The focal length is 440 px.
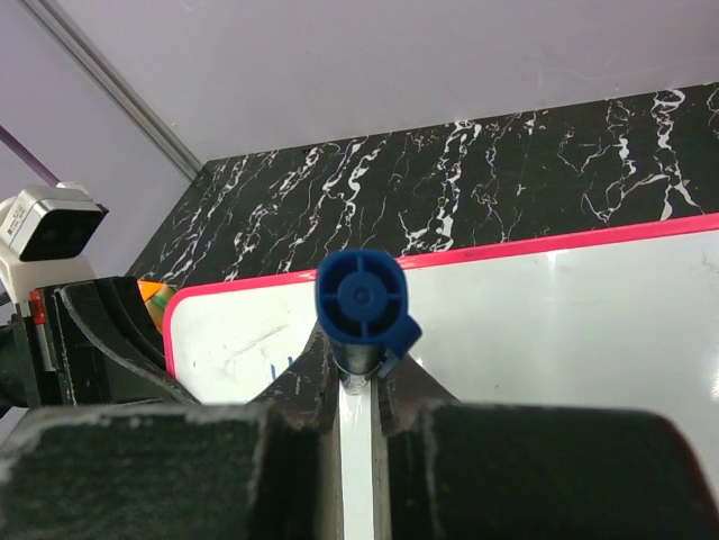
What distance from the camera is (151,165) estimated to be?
0.77m

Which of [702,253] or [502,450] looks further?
[702,253]

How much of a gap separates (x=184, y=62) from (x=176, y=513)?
0.74 metres

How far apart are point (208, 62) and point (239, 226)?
0.785 feet

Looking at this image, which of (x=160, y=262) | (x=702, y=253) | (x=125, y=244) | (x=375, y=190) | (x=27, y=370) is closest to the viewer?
(x=702, y=253)

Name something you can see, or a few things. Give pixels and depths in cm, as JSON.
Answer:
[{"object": "marker", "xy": [360, 296], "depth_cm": 6.3}, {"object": "whiteboard", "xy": [562, 303], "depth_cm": 18.3}]

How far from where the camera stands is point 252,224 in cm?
63.3

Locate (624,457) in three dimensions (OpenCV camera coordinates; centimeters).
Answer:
(2.0, 1.4, 3.3)

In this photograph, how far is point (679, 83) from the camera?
44.2cm

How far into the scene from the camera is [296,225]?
0.58 metres

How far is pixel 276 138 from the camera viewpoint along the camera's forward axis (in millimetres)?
718

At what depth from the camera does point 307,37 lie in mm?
541

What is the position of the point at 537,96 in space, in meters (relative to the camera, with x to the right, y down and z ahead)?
(0.201, -0.206, 0.505)

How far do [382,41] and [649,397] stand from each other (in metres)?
0.48

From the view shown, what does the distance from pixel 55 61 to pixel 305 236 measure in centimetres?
47.1

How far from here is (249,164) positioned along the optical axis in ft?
2.44

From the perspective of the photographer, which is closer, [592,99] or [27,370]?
[27,370]

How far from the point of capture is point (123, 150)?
72.9cm
